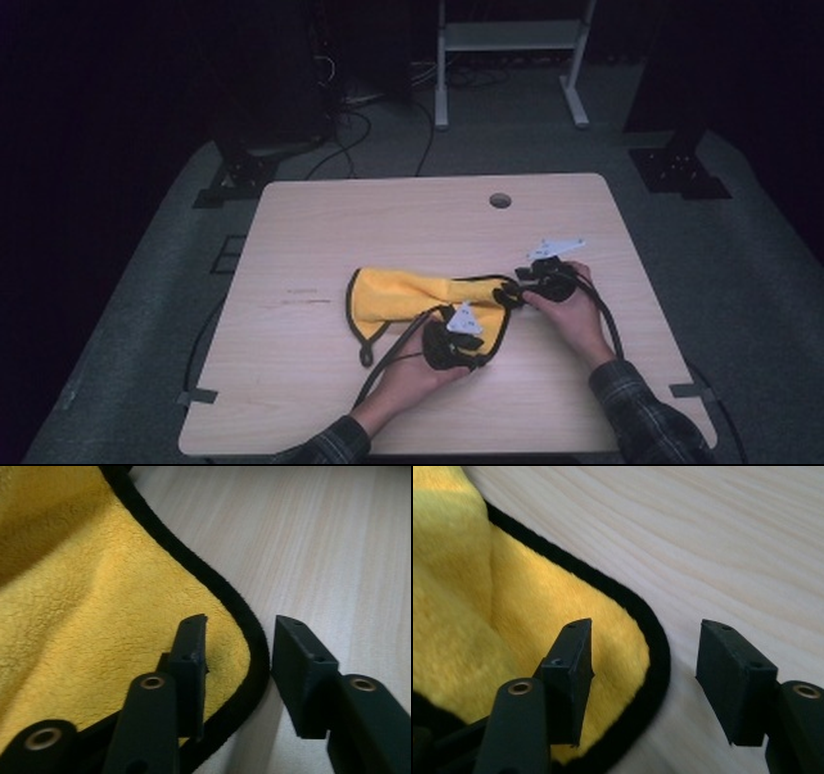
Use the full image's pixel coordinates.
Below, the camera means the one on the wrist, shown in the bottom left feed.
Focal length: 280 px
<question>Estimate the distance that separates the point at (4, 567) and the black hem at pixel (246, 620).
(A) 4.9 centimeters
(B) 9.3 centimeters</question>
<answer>(B) 9.3 centimeters</answer>
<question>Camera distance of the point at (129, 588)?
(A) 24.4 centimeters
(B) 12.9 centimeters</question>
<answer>(B) 12.9 centimeters</answer>
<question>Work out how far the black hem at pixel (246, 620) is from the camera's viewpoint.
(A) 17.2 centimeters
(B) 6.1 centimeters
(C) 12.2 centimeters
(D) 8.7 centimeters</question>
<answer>(C) 12.2 centimeters</answer>
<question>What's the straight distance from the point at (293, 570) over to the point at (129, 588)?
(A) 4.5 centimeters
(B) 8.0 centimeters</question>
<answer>(B) 8.0 centimeters</answer>
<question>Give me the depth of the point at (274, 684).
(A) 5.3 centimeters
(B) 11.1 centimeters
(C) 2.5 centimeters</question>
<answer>(B) 11.1 centimeters</answer>
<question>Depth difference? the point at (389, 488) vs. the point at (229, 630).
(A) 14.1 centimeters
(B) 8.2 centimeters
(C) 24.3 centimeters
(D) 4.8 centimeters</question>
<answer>(D) 4.8 centimeters</answer>
